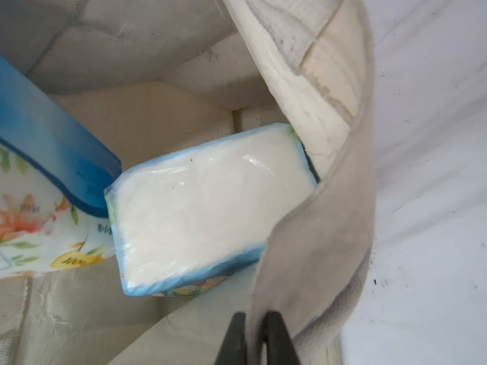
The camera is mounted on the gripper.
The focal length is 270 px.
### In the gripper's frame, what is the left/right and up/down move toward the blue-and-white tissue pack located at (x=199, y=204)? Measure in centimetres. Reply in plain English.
It's 2.7cm left and 2.3cm up.

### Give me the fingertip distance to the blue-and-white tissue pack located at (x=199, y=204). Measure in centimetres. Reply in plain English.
Looks like 5.4cm.

